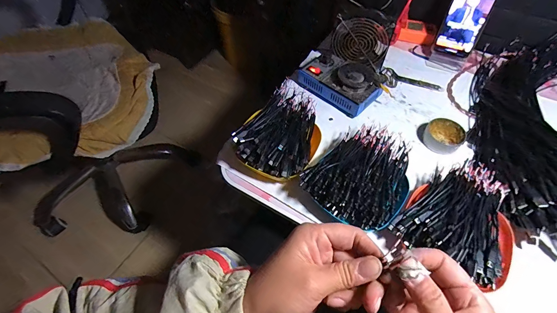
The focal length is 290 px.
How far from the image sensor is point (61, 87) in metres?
0.832

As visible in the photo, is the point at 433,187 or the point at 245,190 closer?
the point at 433,187

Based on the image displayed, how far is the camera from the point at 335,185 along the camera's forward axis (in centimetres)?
40.8

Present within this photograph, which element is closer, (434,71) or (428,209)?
(428,209)

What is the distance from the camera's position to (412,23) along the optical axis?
0.684 m

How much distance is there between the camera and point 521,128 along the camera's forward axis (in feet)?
1.577

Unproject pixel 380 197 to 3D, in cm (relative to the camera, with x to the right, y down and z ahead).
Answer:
(14.6, 5.9, 40.9)

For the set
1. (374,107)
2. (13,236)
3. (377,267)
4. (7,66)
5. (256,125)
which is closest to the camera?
(377,267)

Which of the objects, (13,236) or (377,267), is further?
(13,236)

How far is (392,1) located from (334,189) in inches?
20.53

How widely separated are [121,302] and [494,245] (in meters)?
0.427

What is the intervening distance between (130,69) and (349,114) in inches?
23.15

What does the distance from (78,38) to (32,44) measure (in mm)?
129

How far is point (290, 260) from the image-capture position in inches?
9.17

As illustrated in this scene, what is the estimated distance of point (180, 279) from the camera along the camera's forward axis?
9.32 inches

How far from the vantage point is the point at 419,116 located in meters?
0.558

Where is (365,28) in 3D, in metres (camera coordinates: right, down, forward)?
(0.176, -0.260, 0.581)

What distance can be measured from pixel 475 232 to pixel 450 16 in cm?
46.8

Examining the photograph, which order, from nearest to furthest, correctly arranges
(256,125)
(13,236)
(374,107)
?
1. (256,125)
2. (374,107)
3. (13,236)

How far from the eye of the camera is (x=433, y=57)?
65.5 centimetres

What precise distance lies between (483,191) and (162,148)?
96.5 centimetres

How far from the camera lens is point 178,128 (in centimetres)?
169.4

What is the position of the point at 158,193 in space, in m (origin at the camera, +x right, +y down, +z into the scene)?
(-0.422, 0.129, 1.006)
